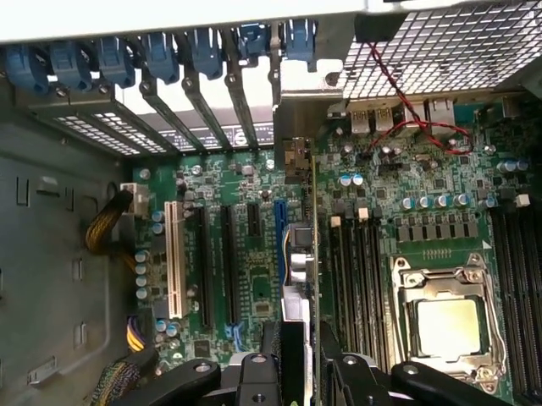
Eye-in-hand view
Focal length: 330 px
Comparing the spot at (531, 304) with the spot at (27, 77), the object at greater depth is the spot at (531, 304).
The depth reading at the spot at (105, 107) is 0.16 m.
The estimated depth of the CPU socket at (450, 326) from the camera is 0.24 m.
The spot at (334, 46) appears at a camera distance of 0.16 m.
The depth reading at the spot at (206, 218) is 0.26 m.
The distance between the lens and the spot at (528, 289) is 0.25 m.
